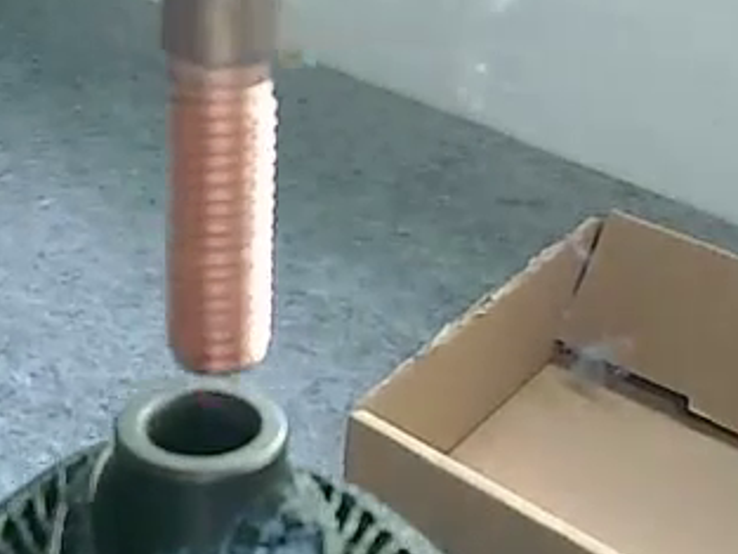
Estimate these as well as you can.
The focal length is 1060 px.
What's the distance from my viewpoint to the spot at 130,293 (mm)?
Roughly 396 mm from the viewpoint.
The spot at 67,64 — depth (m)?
Around 0.581 m.
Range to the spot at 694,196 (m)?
Around 0.506 m.
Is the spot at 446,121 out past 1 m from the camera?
no
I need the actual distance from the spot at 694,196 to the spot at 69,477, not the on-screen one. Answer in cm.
It's about 43.6 cm.
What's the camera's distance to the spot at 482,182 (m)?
Estimated at 0.502 m.
